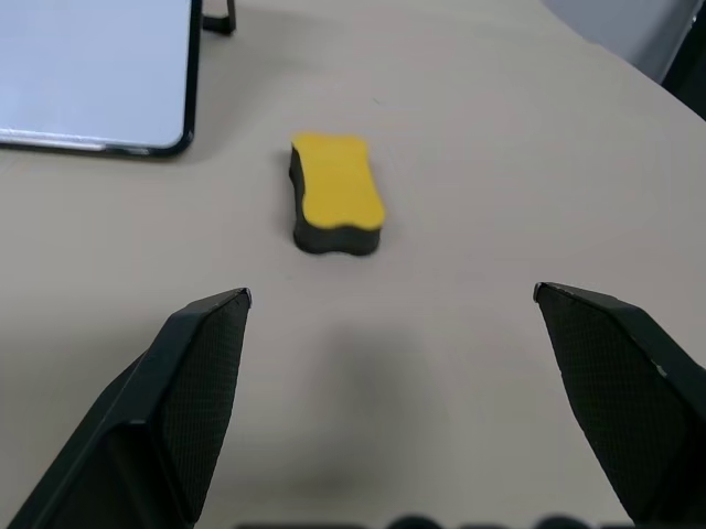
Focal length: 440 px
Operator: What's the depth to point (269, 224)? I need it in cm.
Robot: 18.8cm
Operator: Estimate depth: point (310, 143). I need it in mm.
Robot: 205mm
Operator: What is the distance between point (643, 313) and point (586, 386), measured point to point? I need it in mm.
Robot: 18mm
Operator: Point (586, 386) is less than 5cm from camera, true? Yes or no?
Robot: no
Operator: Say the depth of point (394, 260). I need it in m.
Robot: 0.183m
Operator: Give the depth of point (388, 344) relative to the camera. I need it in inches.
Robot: 6.1in
